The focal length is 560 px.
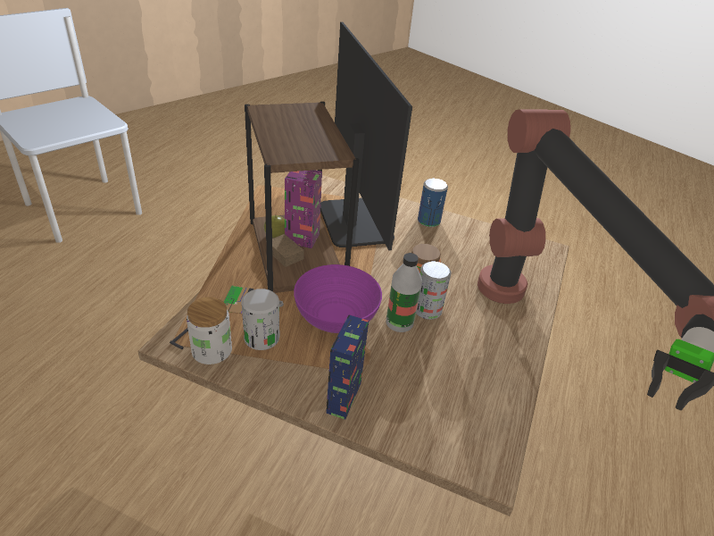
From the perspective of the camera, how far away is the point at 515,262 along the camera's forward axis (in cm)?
127.3

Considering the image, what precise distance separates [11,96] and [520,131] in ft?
7.563

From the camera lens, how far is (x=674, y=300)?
3.201 ft

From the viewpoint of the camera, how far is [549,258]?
148.3 cm

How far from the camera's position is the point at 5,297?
7.238 feet

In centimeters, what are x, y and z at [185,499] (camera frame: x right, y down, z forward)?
(-50.0, 67.5, 162.1)

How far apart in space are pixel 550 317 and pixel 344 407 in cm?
57.1

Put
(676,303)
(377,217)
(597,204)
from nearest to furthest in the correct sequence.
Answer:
(676,303), (597,204), (377,217)

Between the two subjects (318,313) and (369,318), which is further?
(318,313)

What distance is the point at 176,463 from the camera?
170.9 cm

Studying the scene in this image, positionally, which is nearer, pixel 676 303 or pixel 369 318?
pixel 676 303

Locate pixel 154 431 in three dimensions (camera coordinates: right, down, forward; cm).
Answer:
(-65.0, 52.6, 178.8)

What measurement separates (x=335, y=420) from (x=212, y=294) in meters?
0.436

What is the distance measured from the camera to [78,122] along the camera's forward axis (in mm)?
2432

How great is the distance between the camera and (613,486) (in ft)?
5.787

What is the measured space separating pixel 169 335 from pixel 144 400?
845mm

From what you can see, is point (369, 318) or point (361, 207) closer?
point (369, 318)

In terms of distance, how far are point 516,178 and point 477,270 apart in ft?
0.997

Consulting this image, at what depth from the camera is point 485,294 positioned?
133.3 centimetres

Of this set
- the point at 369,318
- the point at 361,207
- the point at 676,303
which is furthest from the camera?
the point at 361,207

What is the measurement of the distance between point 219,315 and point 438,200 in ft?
2.332

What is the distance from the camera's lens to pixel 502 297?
4.297 ft

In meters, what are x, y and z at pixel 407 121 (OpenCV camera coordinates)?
(0.097, -0.284, 1.075)
